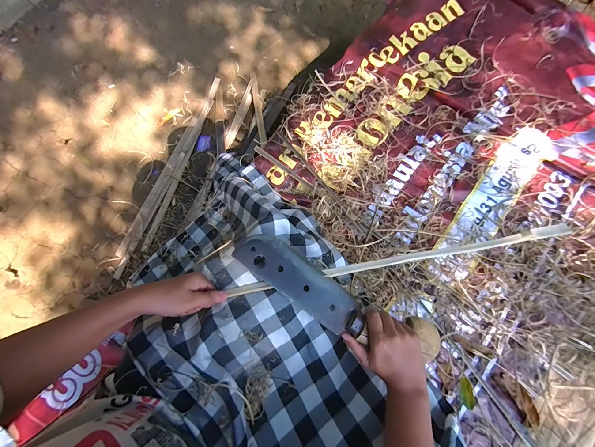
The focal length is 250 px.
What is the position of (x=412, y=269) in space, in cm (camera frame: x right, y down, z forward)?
(26.4, 10.6, 57.8)

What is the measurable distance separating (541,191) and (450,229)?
0.889ft

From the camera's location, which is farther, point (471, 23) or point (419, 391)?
point (471, 23)

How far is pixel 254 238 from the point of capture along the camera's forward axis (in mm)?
407

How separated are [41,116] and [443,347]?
1902 millimetres

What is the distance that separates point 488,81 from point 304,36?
3.128 ft

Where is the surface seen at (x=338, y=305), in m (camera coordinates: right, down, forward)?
(0.066, 0.133, 0.406)

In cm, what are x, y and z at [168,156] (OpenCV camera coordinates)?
(-59.5, -31.1, 116.0)

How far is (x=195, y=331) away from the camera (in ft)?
1.315

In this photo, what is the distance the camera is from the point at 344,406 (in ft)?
1.341

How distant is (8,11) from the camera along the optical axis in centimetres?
126.0

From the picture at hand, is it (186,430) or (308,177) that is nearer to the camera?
(186,430)

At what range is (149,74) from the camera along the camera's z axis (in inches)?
49.17

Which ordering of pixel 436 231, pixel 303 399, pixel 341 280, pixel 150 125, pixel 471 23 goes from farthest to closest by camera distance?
pixel 150 125 → pixel 471 23 → pixel 436 231 → pixel 341 280 → pixel 303 399

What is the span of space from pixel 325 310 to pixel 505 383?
458mm

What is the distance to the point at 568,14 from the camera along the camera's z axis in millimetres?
720

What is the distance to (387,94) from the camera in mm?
689

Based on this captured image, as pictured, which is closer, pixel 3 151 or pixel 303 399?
pixel 303 399

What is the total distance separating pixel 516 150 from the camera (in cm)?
64.9

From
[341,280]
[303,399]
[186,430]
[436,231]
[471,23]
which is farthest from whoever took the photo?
[471,23]

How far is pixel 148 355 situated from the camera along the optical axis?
0.395 m

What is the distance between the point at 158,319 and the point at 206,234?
22.7 cm

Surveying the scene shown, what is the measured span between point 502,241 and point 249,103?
3.668 ft
